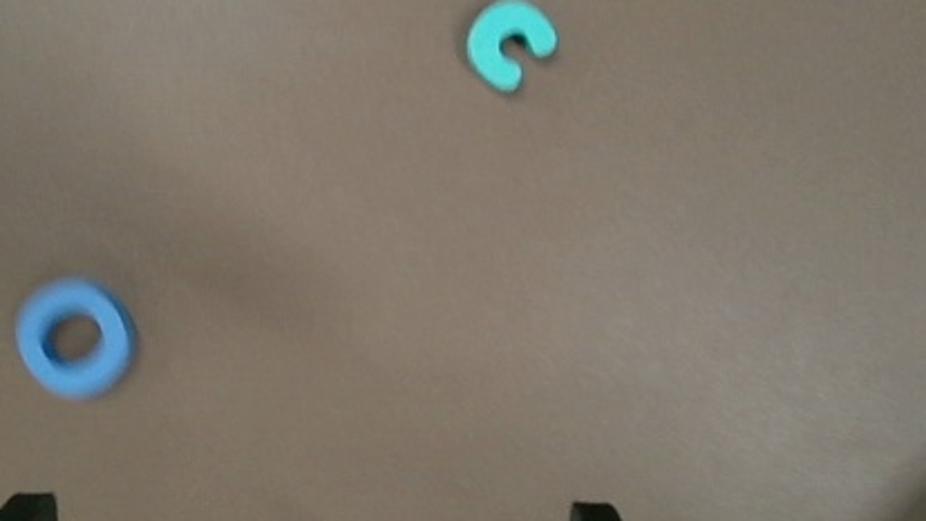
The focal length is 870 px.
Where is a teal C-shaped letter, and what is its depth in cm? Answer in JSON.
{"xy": [508, 45], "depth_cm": 26.1}
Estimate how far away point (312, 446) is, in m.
0.266
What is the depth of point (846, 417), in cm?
26.8
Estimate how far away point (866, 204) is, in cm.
26.5
